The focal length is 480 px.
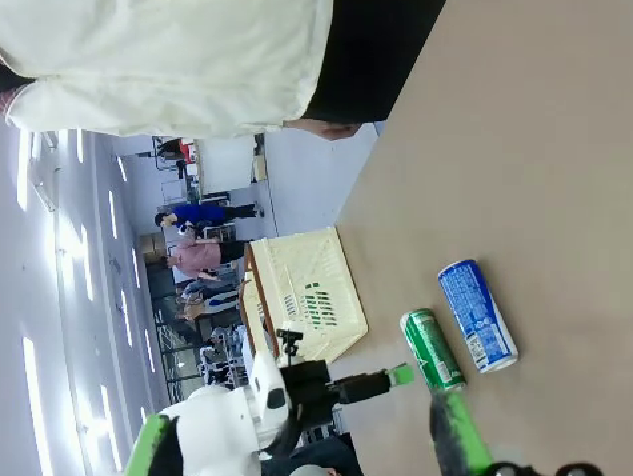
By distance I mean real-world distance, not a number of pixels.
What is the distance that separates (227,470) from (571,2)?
657mm

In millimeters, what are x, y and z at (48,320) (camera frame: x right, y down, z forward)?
(-2346, 680, 3684)

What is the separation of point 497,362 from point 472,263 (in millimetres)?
123

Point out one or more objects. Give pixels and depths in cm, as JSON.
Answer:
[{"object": "cream Shopping basket", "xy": [311, 300], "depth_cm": 98.2}, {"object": "blue-and-white can", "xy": [479, 314], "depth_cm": 53.2}, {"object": "green can", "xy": [433, 348], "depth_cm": 67.0}]

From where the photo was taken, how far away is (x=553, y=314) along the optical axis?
45.8cm

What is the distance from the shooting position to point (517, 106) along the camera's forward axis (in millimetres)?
461

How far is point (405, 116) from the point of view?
2.266 feet

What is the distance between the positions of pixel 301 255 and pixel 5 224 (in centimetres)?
331.2

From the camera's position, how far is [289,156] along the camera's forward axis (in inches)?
158.04

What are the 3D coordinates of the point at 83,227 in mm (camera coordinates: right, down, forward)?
(-2449, -152, 4627)

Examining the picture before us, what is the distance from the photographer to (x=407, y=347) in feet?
2.692

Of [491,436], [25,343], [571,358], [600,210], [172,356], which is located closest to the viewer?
[600,210]

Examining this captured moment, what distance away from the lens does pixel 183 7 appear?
573mm

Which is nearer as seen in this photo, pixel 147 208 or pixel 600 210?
pixel 600 210

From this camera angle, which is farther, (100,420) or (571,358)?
(100,420)

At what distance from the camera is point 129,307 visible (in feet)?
15.689

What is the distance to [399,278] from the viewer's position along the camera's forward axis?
808 millimetres

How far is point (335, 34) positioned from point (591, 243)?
476 millimetres
